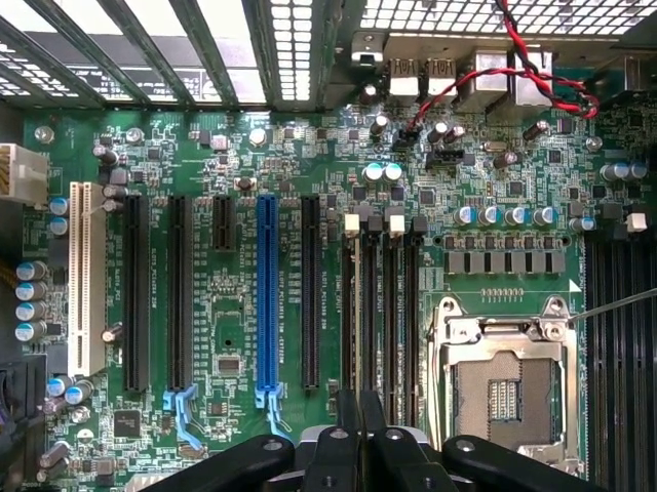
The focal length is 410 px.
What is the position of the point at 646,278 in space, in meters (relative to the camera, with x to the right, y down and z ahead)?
(0.162, 0.014, 0.203)

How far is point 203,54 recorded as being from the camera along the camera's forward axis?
0.143m

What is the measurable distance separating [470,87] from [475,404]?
0.150 m

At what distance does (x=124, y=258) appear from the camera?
0.617 ft

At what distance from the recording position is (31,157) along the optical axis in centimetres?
17.7

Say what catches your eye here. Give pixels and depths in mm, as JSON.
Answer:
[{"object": "processor socket", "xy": [508, 380], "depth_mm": 198}]

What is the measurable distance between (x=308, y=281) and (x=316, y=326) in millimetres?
22

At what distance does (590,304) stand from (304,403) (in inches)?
5.99

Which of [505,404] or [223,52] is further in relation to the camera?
[505,404]

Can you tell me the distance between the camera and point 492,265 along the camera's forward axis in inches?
7.77

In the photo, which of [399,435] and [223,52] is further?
[223,52]

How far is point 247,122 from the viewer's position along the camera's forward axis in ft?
0.645

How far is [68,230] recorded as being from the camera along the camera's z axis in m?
0.184

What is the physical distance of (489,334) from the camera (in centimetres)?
19.8

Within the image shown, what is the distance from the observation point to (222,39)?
136 millimetres

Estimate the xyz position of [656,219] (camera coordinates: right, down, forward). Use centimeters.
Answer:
(16.9, -1.6, 20.6)

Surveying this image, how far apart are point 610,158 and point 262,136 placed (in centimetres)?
17.8

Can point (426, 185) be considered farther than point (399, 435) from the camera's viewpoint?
Yes
